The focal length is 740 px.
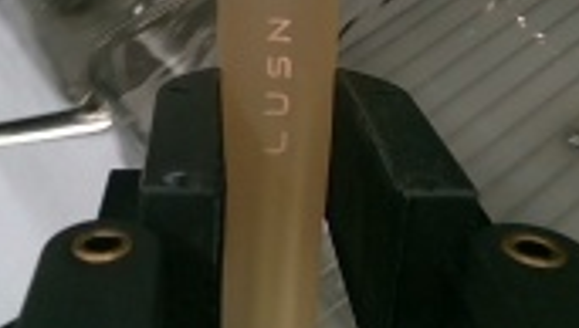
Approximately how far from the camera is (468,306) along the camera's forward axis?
0.233 ft

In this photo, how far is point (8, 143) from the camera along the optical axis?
0.807 ft

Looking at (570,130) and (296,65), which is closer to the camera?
(296,65)

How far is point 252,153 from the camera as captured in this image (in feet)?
0.278

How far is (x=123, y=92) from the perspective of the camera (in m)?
0.189

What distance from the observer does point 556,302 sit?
65mm

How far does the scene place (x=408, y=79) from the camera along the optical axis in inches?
10.33

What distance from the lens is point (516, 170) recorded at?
248 mm

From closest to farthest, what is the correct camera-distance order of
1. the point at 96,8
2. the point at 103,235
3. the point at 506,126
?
the point at 103,235 < the point at 96,8 < the point at 506,126

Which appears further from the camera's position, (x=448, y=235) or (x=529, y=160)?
(x=529, y=160)

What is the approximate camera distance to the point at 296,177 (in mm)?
84

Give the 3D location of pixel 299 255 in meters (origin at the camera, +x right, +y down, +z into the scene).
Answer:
(0.001, 0.010, 0.084)

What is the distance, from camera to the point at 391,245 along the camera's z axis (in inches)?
2.96

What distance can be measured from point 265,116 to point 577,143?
195mm

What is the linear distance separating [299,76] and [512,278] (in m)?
0.032

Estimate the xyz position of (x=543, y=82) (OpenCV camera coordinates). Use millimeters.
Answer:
(86, -29, 263)

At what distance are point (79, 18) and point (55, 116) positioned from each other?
52mm

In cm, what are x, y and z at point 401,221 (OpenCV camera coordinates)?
(1.0, 0.5, 7.3)

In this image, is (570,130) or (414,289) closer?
(414,289)

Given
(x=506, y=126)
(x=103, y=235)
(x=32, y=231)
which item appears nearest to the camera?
(x=103, y=235)

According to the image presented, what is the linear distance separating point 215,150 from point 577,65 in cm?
22.0

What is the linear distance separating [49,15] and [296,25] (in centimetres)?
13.8
